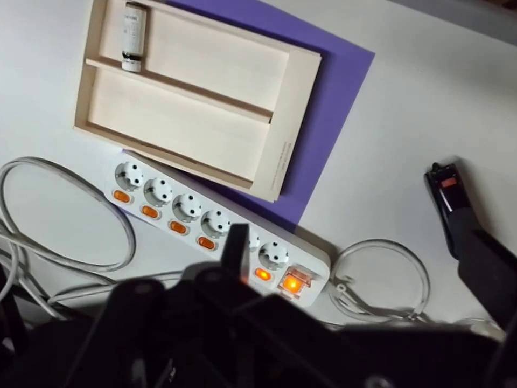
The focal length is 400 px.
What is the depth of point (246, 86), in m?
0.488
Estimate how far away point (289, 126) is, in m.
0.484
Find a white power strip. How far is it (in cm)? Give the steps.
Pixel: (148, 189)
Edge pixels: (111, 168), (321, 289)
Apparent size = sqrt((321 - 111)^2 + (289 - 168)^2) = 242 px
Actual size: about 31.0 cm
Depth = focal length * actual size / apparent size = 400 * 31.0 / 242 = 51.2 cm
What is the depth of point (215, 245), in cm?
51.4
